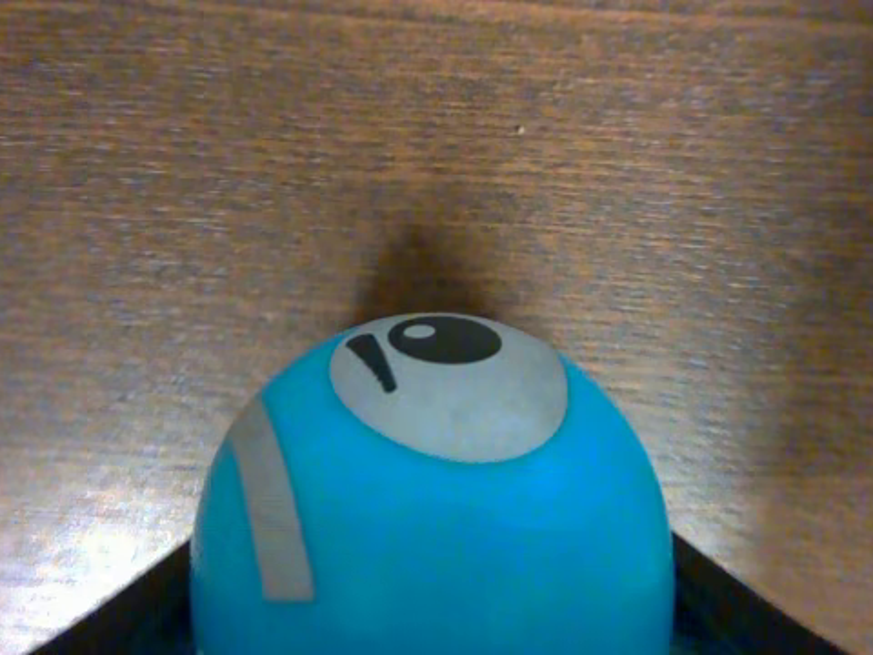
<question>What planar move lines the claw up with the blue ball, no forward motion, in cm? A rough figure will do.</question>
<answer>right: 0 centimetres; up: 3 centimetres</answer>
